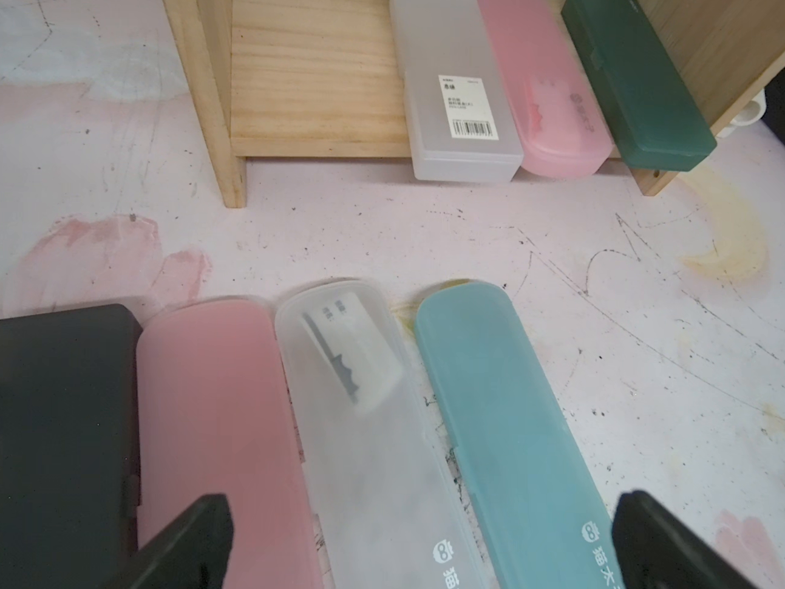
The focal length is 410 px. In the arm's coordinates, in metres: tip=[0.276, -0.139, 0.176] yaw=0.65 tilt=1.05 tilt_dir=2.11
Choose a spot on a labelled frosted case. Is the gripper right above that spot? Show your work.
Labelled frosted case: at (453, 74)
Spot straight below the gripper: (369, 542)
Error right in the image: about 0.034 m
Error up in the image: about 0.261 m
Image right, in the arm's axes = (cos(yaw), sin(yaw)) = (cos(0.65), sin(0.65)) = (0.796, 0.605)
Image up, in the arm's axes = (-sin(yaw), cos(yaw)) = (-0.605, 0.796)
Move = error right * image right + error up * image up = 0.034 * (0.796, 0.605) + 0.261 * (-0.605, 0.796) = (-0.131, 0.228) m
New position = tip + move = (0.276, -0.139) + (-0.131, 0.228) = (0.145, 0.089) m
Distance to move = sqrt((-0.131)^2 + 0.228^2) = 0.263 m
Lined up (within 0.02 m)? 0.263 >= 0.02, so no
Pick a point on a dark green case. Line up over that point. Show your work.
Dark green case: at (635, 81)
Spot straight below the gripper: (369, 542)
Error right in the image: about 0.191 m
Error up in the image: about 0.304 m
Image right, in the arm's axes = (cos(yaw), sin(yaw)) = (cos(0.65), sin(0.65)) = (0.796, 0.605)
Image up, in the arm's axes = (-sin(yaw), cos(yaw)) = (-0.605, 0.796)
Move = error right * image right + error up * image up = 0.191 * (0.796, 0.605) + 0.304 * (-0.605, 0.796) = (-0.032, 0.358) m
New position = tip + move = (0.276, -0.139) + (-0.032, 0.358) = (0.244, 0.219) m
Distance to move = sqrt((-0.032)^2 + 0.358^2) = 0.359 m
Lined up before the move (within 0.02 m)? 0.359 >= 0.02, so no
